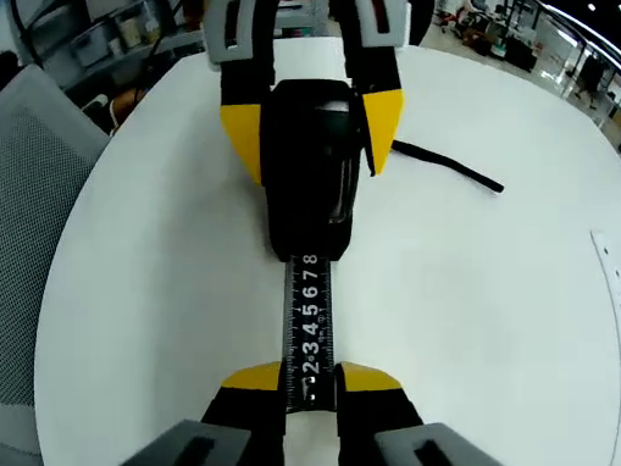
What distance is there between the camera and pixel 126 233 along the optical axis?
6.65 inches

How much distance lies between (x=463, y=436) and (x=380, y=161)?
6.48 inches

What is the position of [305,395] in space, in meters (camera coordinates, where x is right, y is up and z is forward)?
(-0.002, -0.076, 0.104)

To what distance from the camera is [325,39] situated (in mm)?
379

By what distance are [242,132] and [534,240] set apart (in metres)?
0.231

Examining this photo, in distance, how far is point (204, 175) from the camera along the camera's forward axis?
0.639ft

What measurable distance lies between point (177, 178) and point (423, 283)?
8.02 inches

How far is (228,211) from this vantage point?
0.572ft

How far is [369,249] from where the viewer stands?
15.6 cm

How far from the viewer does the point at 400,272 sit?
14.8cm

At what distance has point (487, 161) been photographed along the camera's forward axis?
20.0 cm

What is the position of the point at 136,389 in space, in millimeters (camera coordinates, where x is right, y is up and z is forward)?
(-109, -96, 110)

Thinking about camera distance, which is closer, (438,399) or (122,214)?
(438,399)

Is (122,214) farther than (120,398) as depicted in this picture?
Yes

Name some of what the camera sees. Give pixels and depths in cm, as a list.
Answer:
- thin black strap (432,156): 19.3 cm

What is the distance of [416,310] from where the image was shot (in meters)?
0.135

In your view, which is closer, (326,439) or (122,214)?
(326,439)

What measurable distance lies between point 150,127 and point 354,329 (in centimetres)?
30.1
